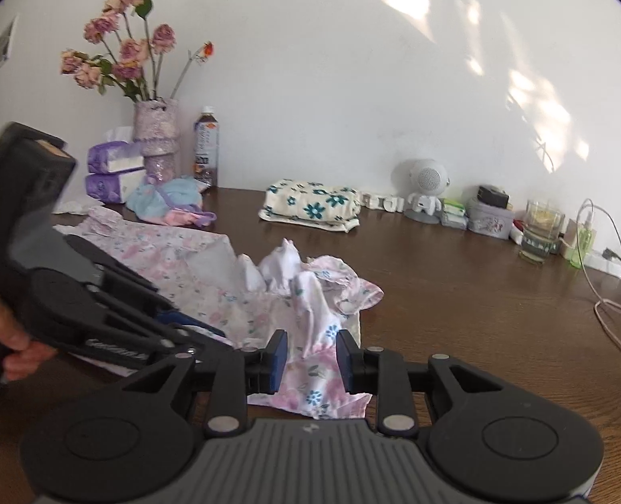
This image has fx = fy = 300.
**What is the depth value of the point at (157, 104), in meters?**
0.607 m

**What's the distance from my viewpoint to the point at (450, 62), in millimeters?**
524 mm

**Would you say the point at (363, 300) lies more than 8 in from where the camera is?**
Yes

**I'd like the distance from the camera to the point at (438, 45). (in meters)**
0.513 m

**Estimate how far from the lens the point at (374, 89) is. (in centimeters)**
59.6 cm

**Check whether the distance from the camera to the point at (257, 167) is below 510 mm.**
No

